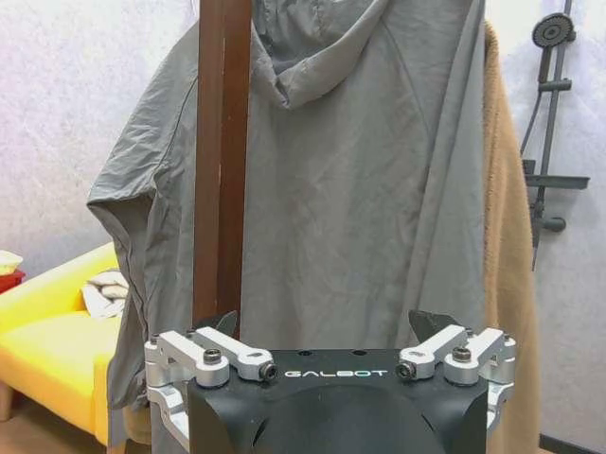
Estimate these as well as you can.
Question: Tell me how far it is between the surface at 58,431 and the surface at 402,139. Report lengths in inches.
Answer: 61.0

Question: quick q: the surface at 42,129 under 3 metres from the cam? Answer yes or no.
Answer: yes

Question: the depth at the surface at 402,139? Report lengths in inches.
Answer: 12.8

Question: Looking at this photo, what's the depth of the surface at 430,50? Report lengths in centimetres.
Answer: 32.3

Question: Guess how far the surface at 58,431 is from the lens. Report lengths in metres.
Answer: 1.220

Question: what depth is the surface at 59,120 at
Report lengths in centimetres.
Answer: 144.4

